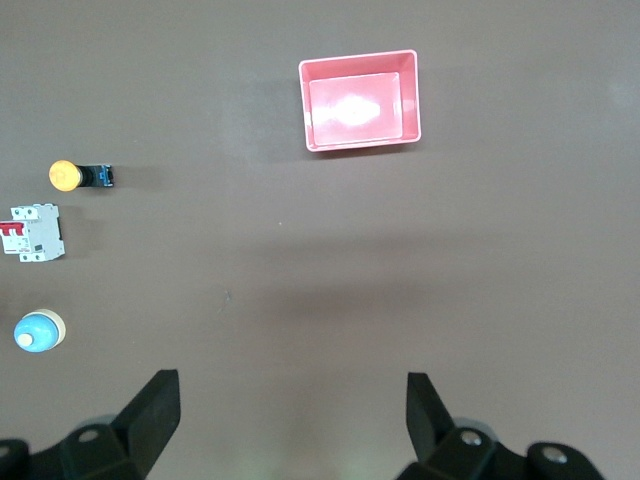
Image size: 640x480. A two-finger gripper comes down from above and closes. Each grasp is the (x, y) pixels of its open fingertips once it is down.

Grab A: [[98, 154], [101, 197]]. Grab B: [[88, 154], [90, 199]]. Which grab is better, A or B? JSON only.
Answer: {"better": "B", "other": "slips"}

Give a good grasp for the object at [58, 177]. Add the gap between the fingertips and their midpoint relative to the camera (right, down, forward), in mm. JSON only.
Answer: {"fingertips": [[77, 154], [82, 197]], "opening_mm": 56, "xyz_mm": [-324, -87, 512]}

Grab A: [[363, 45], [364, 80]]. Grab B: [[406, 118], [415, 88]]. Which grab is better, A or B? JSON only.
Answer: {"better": "A", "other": "too_narrow"}

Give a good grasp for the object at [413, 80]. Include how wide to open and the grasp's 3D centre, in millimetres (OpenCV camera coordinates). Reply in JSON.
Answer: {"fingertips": [[372, 83], [380, 41]], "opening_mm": 52, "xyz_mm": [71, -233, 502]}

